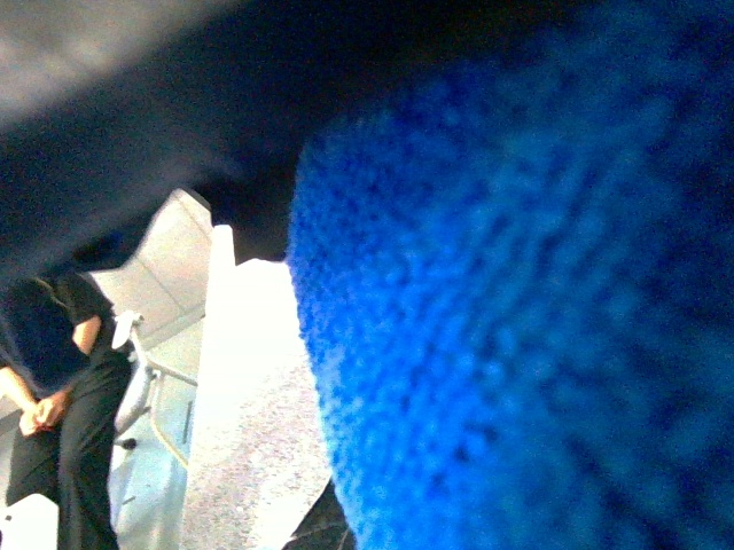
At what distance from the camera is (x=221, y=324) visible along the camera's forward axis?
0.82m

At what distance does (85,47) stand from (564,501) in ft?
0.29

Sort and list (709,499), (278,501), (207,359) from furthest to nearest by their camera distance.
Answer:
(207,359), (278,501), (709,499)

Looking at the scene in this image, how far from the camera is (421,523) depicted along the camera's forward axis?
61 mm

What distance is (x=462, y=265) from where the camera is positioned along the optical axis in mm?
63

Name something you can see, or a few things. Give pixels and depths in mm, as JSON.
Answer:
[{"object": "towel", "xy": [528, 322], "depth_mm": 58}]

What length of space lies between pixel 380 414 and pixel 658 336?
39 mm

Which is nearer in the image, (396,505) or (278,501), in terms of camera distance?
(396,505)

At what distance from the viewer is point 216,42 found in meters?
0.07

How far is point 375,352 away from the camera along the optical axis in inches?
2.82

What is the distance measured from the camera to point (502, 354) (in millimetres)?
59

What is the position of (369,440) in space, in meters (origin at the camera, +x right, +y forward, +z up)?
(0.000, 0.072, -0.025)

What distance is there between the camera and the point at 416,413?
65mm

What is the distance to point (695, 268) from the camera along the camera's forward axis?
0.05 m

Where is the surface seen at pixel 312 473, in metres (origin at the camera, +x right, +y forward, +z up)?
(-0.055, 0.456, -0.194)

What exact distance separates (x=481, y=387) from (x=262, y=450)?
0.51 meters

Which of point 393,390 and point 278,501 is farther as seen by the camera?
point 278,501
